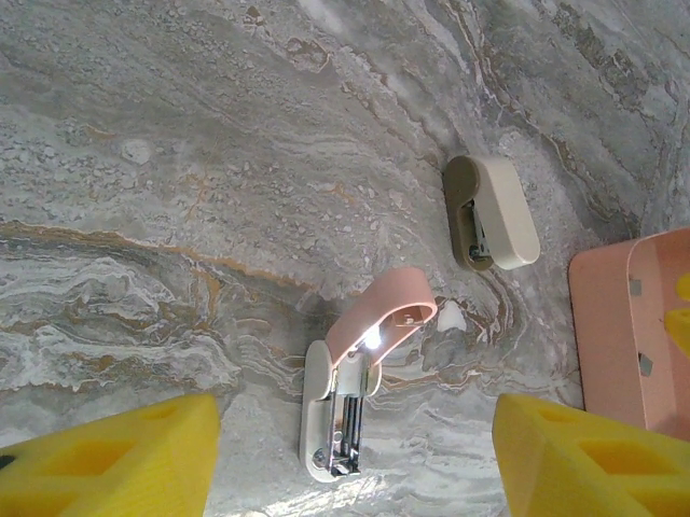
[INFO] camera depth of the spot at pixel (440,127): 24.5 cm
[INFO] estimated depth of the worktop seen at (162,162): 17.4 cm
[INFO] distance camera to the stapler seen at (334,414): 18.5 cm
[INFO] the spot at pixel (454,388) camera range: 24.3 cm
